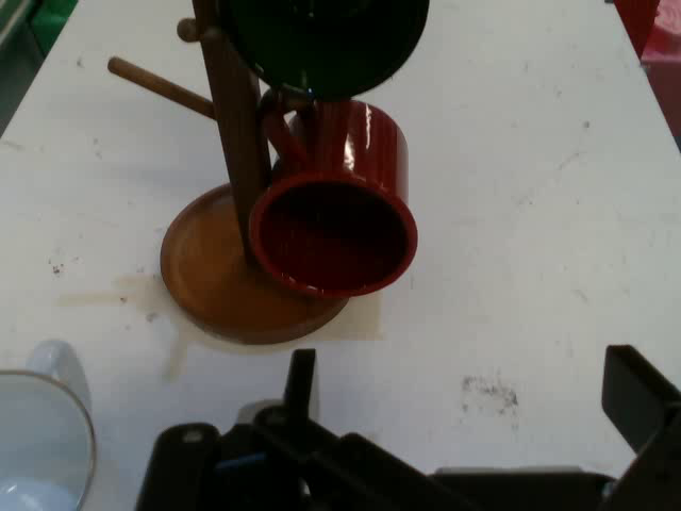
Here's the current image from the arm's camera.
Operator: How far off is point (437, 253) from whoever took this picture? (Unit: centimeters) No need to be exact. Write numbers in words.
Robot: forty-eight centimetres
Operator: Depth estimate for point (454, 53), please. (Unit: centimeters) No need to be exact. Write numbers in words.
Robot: sixty-five centimetres
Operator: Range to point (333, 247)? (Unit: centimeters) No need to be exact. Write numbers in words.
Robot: forty-four centimetres
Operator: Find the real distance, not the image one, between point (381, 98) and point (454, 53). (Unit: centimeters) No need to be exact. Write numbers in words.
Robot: ten centimetres
